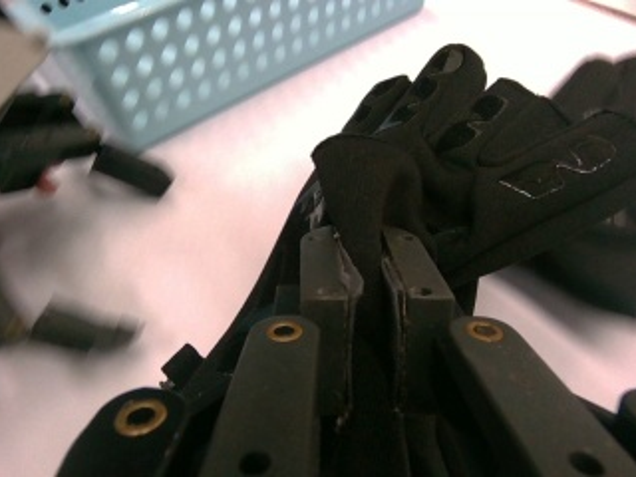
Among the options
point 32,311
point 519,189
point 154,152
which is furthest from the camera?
point 154,152

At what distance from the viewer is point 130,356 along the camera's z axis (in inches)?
7.93

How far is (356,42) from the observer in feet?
1.107

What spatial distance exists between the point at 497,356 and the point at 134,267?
20.7 centimetres

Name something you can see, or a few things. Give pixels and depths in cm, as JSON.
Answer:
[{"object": "blue basket", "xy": [227, 50], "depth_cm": 27.1}, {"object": "black glove", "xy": [493, 150], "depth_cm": 14.2}]

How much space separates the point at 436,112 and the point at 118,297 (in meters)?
0.175

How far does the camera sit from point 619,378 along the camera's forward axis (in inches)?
7.22

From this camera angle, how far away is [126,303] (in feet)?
0.712

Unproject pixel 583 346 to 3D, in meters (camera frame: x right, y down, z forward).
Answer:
(0.119, 0.049, 0.192)

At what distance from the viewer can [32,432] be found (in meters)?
0.183

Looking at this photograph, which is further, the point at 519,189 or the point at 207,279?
the point at 207,279

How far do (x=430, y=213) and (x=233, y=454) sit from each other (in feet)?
0.374

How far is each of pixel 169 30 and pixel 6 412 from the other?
0.206 m

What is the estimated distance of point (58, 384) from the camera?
0.639ft

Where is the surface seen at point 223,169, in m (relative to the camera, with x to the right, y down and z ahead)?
(-0.058, -0.042, 0.268)

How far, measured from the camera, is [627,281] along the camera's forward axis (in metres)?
0.186

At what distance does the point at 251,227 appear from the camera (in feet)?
0.789

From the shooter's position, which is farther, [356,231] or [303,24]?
[303,24]
